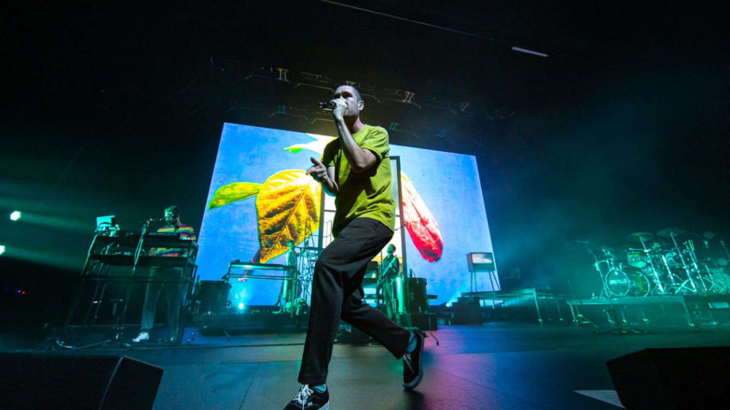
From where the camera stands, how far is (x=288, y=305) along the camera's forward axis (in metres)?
5.25

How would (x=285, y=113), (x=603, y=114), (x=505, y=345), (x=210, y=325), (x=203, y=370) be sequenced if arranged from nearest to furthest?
(x=203, y=370) → (x=505, y=345) → (x=210, y=325) → (x=603, y=114) → (x=285, y=113)

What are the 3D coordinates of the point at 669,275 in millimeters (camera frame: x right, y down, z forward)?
(5769, 1327, 5070)

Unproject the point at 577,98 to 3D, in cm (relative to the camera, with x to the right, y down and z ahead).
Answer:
(475, -239, 595)

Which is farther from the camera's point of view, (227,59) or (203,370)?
(227,59)

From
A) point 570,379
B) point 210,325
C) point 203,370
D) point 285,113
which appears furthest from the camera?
point 285,113

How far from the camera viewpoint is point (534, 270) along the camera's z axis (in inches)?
264

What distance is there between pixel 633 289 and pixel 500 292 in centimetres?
244

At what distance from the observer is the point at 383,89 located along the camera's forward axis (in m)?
6.55

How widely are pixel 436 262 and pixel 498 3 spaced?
213 inches

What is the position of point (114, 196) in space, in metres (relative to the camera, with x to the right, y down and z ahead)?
(-4.72, -0.16, 5.28)

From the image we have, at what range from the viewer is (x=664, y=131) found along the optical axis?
15.7 ft

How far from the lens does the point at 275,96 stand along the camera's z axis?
6765mm

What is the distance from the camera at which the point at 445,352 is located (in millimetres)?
2394

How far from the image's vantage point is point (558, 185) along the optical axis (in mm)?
6095

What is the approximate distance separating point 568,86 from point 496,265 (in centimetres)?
460

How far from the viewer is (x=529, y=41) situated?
5.32 m

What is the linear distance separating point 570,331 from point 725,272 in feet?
10.7

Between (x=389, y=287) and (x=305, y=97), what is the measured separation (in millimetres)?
4990

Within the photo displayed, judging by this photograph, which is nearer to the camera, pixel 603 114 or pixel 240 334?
pixel 240 334

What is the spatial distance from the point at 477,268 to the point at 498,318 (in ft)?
4.69

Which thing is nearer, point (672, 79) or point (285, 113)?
point (672, 79)

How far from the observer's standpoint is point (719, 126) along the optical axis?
170 inches
